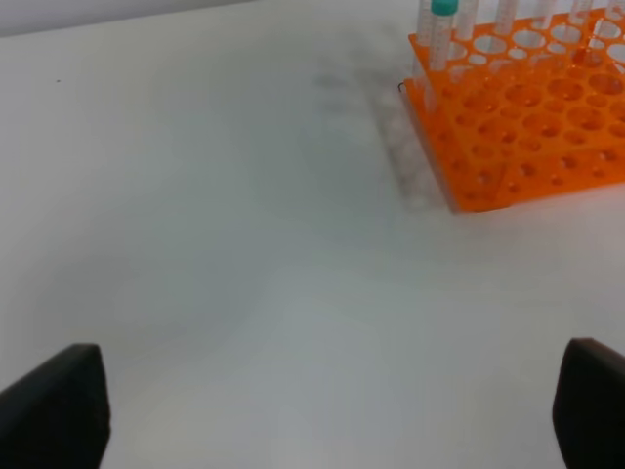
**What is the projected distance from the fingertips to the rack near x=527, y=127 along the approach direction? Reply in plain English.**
Looking down the gripper's axis, the fingertips are behind the rack near x=527, y=127 by 34.8 cm.

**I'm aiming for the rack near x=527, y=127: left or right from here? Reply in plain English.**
For alignment with the rack near x=527, y=127, the direction of travel is right.

